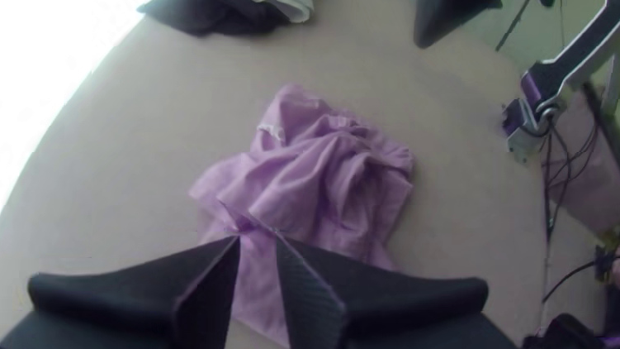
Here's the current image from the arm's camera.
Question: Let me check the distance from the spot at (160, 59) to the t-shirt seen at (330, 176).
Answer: 29.4 cm

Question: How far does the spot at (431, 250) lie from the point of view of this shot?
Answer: 29.0 cm

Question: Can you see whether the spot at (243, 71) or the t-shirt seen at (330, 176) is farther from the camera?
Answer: the spot at (243, 71)

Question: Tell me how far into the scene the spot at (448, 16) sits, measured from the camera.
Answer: 17.0 cm

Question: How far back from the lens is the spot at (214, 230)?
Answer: 25.6 cm

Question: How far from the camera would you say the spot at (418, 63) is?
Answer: 42.3 cm

